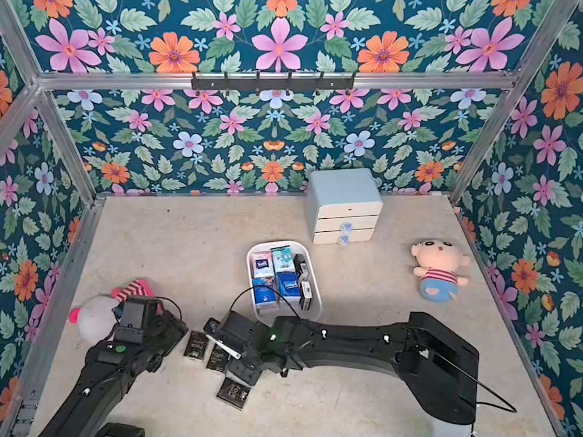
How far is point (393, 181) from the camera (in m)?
1.231
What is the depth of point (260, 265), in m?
0.985
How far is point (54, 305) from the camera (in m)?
1.036
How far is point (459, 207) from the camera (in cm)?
124.9
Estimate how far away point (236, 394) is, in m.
0.823
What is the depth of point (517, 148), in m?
0.985
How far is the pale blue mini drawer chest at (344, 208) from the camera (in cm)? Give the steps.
Physical size ≈ 21.0 cm
Edge pixels: (342, 170), (346, 245)
Size in pixels = √((346 - 342)² + (245 - 170)²) = 75 px
Focal length ≈ 380 px
Depth = focal length · physical size / size in pixels = 380 · 21.0 / 75 = 106.4 cm
